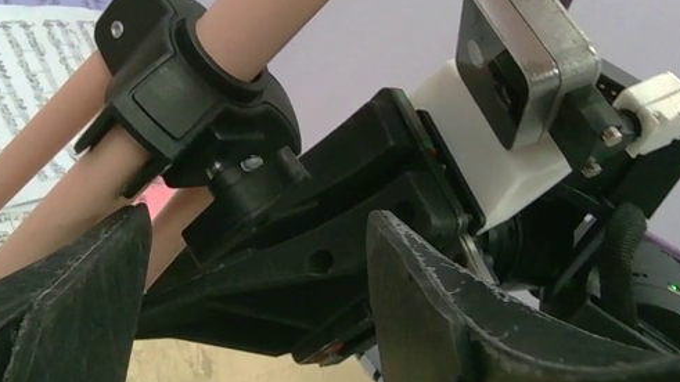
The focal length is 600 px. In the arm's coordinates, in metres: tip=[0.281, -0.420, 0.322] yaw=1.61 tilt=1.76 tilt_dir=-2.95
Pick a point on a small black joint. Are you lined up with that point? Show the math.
Small black joint: pixel (212, 125)
Spot straight below the gripper: (257, 220)
Error right in the image ≈ -0.025 m
Error up in the image ≈ 0.002 m
Image right, in the arm's axes = (cos(yaw), sin(yaw)) = (cos(1.61), sin(1.61)) = (-0.039, 0.999)
Image up, in the arm's axes = (-sin(yaw), cos(yaw)) = (-0.999, -0.039)
Move = error right × image right + error up × image up = -0.025 × (-0.039, 0.999) + 0.002 × (-0.999, -0.039) = (-0.001, -0.025) m
Goal = tip + move = (0.281, -0.420) + (-0.001, -0.025) = (0.280, -0.445) m
Distance to move = √((-0.001)² + (-0.025)²) = 0.025 m
Lined up (within 0.02 m)? 0.025 ≥ 0.02, so no
